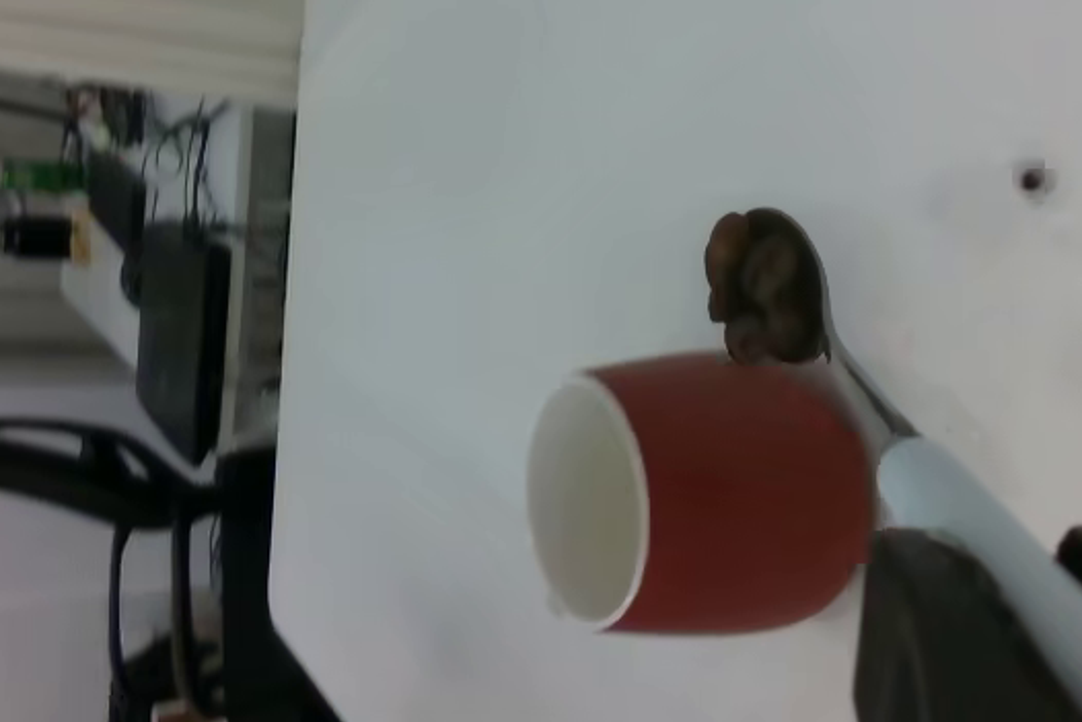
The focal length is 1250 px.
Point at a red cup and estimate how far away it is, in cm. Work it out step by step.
Location: (704, 494)
Opposite edges: (701, 352), (701, 634)
Size in pixels = 634 - 352 = 282 px
Actual size ≈ 8.5 cm
Depth = focal length · actual size / size in pixels = 1250 · 8.5 / 282 = 37.7 cm
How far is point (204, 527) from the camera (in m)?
2.209
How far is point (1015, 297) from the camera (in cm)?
34.4
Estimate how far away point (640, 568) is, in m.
0.351
